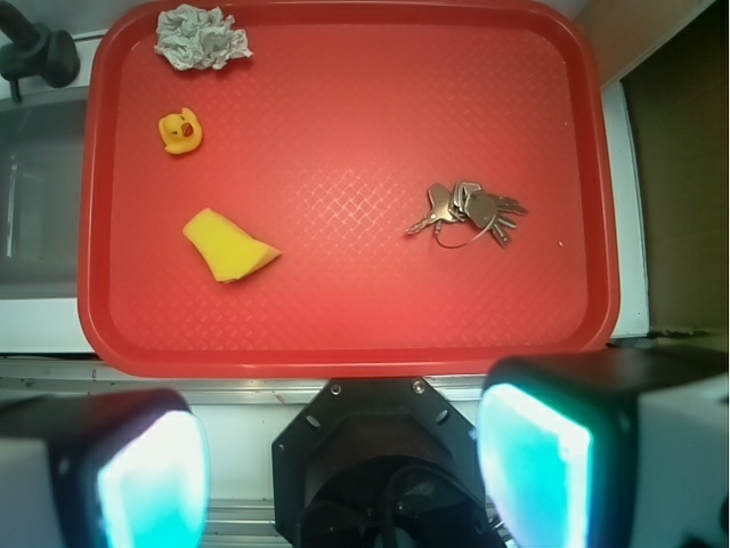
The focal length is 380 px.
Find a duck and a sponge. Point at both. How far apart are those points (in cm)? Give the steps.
Duck: at (180, 130), depth ~ 27.2 cm
Sponge: at (229, 244), depth ~ 26.2 cm
Difference in the image plane ~ 9.5 cm
Depth difference = 27.2 - 26.2 = 1.0 cm
Distance = sqrt(difference in the image plane**2 + depth difference**2) = sqrt(9.5**2 + 1.0**2) = 9.6 cm
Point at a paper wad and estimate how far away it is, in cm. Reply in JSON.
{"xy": [202, 38], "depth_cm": 26.3}
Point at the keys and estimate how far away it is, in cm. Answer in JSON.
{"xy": [468, 212], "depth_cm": 28.3}
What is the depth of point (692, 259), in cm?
25.8
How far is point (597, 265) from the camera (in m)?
0.282
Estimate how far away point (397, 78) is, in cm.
29.7
